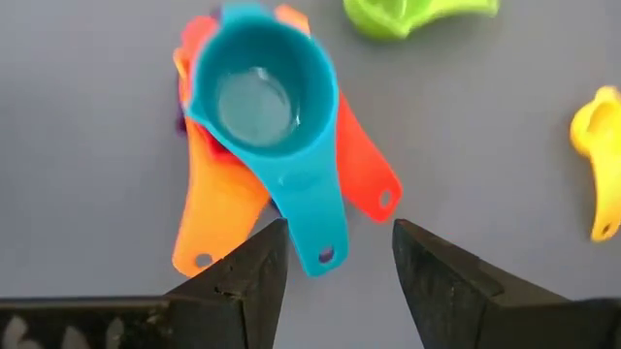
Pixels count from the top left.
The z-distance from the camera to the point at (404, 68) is 240 mm.
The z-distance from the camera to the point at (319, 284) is 220 mm.
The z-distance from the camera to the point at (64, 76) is 185 mm.
